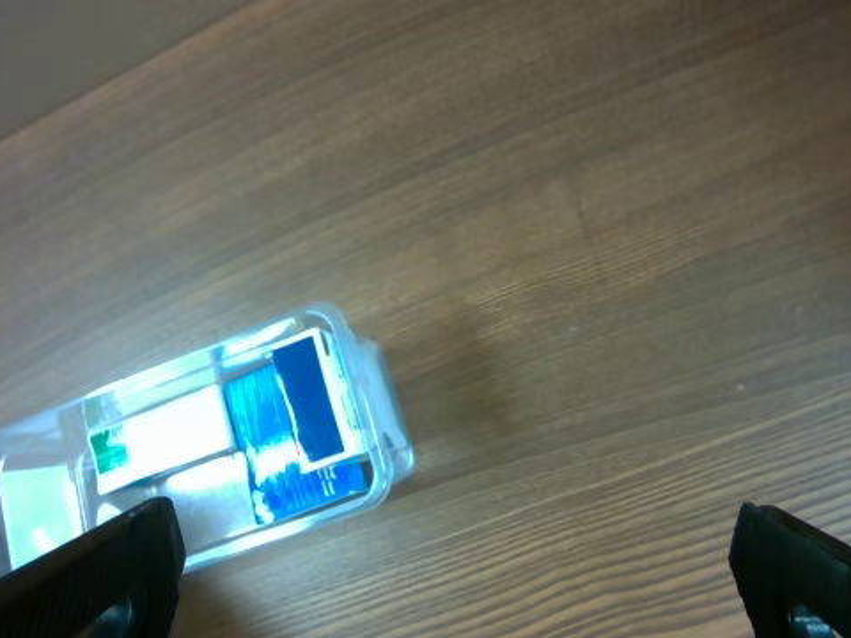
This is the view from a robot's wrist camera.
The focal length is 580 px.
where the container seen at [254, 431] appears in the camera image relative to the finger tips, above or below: Above.
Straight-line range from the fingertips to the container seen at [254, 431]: 37 cm.
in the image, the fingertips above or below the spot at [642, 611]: Above.
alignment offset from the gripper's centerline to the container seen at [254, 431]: Left: 16 cm / down: 18 cm.
